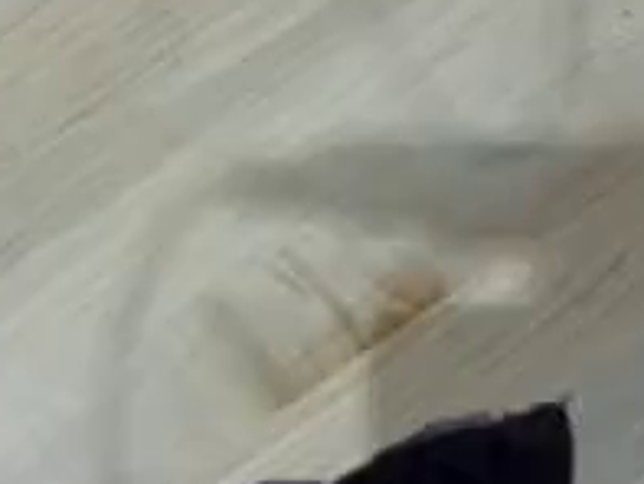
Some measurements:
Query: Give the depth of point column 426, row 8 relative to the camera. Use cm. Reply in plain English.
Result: The camera depth at point column 426, row 8 is 42.3 centimetres.
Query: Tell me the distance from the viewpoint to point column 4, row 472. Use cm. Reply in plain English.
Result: The estimated depth of point column 4, row 472 from the camera is 43.1 centimetres.
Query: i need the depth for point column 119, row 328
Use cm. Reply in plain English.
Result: Measured from the camera, point column 119, row 328 is 42.9 centimetres away.
